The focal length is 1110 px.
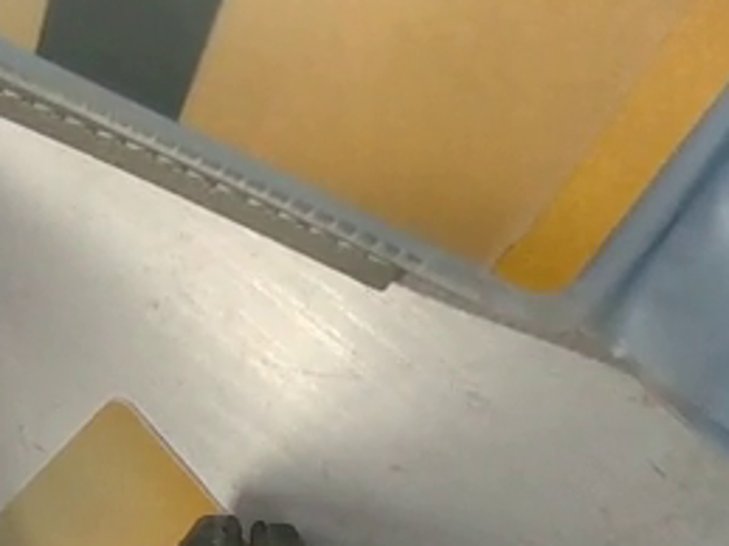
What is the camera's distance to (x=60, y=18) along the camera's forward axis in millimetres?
87

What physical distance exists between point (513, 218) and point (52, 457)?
0.323ft

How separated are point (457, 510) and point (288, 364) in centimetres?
2.6

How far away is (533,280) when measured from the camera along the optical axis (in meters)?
0.09

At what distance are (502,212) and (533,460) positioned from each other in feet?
0.13

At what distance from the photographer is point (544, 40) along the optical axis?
8.1 centimetres

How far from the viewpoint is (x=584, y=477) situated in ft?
0.39

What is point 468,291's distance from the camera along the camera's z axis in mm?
96

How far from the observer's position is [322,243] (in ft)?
0.33

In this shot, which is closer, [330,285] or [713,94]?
[713,94]

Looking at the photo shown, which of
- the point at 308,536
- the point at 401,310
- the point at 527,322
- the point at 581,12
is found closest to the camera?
the point at 581,12

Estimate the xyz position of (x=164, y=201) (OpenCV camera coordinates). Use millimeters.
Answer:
(-24, -8, 131)

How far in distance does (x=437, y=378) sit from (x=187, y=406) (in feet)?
0.12

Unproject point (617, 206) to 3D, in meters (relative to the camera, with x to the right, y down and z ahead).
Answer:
(0.019, -0.005, 0.088)

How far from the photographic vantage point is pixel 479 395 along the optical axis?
0.395ft

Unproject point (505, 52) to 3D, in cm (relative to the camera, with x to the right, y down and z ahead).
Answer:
(1.0, -1.5, 8.2)

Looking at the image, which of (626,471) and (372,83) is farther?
(626,471)

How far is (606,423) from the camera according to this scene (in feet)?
0.37

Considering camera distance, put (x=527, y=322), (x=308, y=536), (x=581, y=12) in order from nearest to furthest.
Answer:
(x=581, y=12), (x=527, y=322), (x=308, y=536)

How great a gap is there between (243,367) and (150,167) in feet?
0.15

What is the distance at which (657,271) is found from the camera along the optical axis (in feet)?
0.31
